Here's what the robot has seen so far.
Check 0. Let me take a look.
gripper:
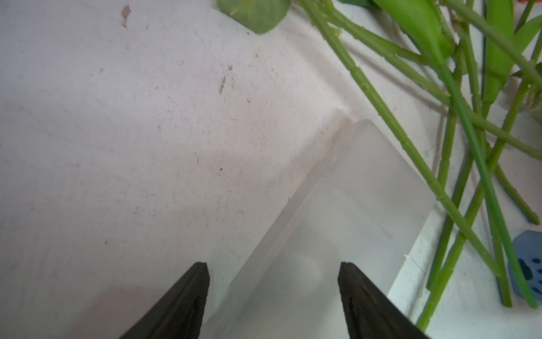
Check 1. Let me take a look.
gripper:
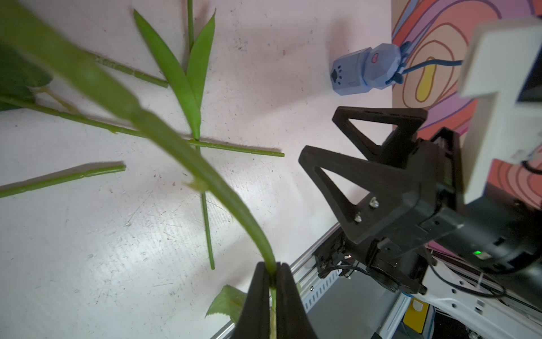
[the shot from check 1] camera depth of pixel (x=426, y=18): 16 in
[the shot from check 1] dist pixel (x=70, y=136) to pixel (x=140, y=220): 4 in
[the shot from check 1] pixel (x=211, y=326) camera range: 11 in
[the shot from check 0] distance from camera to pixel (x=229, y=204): 4 in
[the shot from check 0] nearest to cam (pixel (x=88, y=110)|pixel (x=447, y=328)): Pixel (x=88, y=110)
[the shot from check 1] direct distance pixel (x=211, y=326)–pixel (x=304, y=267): 7 in
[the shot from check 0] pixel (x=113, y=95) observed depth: 4 in
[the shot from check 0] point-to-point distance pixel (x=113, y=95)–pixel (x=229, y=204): 3 in
